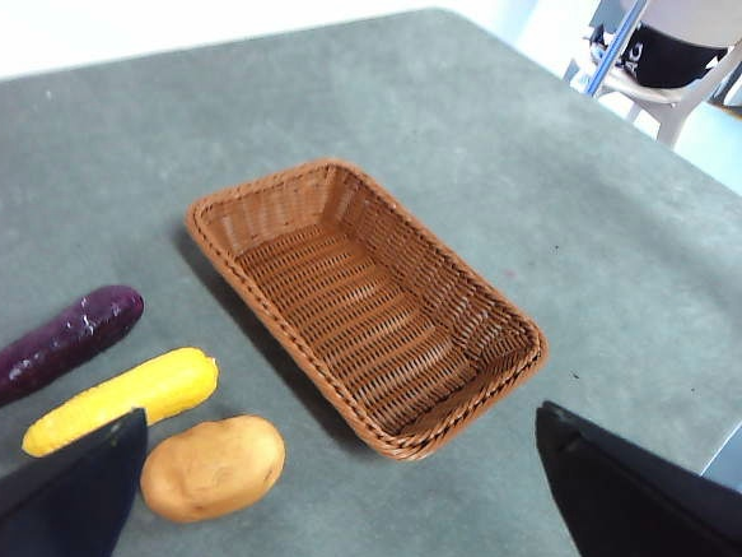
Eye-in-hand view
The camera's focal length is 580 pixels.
Fingertips to the brown wicker basket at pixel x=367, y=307: how far (cm)? -> 41.5 cm
How should I move — left/right, up/down — so the gripper aims at the tan potato (cm)? -> Left: 8.4 cm and down: 14.9 cm
Robot, how far forward along the gripper's pointing direction is the tan potato from your fingertips (cm)? -> 18.9 cm
What is the Euclidean distance from the gripper fingertips to the purple eggplant (cm)? -> 36.0 cm
